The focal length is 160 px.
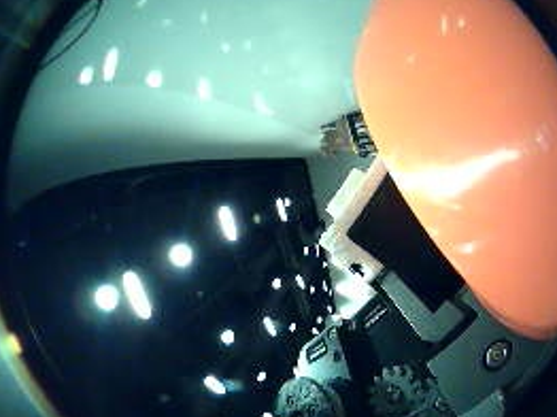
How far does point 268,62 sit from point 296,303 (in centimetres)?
596.9

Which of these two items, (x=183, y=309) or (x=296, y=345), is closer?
(x=183, y=309)

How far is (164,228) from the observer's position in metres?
2.63

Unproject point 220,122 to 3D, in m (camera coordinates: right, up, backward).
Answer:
(-0.692, 0.973, -1.675)

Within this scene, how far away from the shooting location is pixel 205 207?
3.27 meters

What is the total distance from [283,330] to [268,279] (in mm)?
1888

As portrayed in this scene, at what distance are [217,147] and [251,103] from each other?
1.54 m

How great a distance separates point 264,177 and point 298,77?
12.426 ft

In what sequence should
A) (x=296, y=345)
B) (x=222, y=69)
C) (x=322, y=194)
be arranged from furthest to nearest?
(x=322, y=194)
(x=296, y=345)
(x=222, y=69)

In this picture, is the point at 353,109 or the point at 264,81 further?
the point at 353,109

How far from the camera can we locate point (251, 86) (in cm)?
102.0

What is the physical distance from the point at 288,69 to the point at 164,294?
3.60 m

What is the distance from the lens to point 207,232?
126.32 inches

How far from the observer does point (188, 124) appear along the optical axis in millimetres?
1509

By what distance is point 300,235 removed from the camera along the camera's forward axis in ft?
18.39

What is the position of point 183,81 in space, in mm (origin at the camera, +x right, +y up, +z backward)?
(-618, 770, -755)

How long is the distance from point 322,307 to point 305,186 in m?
5.22

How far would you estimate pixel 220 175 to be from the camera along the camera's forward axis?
3632mm

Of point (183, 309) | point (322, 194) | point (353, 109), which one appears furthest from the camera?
point (322, 194)

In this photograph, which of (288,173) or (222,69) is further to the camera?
(288,173)

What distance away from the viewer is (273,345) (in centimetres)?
373.3

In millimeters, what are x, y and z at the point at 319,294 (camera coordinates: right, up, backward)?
(1647, -3625, -6127)

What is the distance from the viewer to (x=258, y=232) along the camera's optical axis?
4.23m
